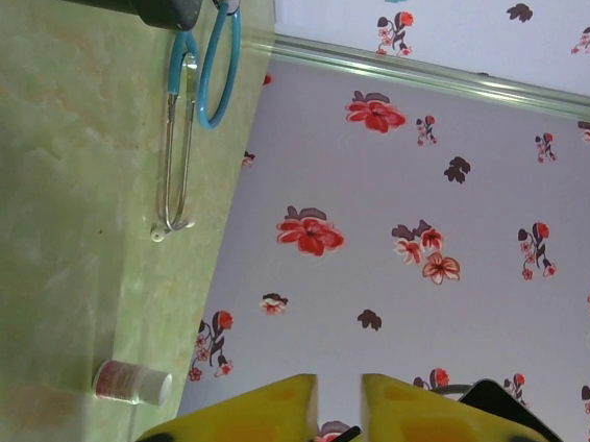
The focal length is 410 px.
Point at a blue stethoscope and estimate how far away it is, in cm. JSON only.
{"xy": [193, 105], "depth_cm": 39.1}
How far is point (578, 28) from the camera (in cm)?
67.3
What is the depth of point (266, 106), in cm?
78.6
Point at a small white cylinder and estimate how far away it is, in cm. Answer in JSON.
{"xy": [130, 382], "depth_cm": 30.7}
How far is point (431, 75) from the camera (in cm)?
80.6
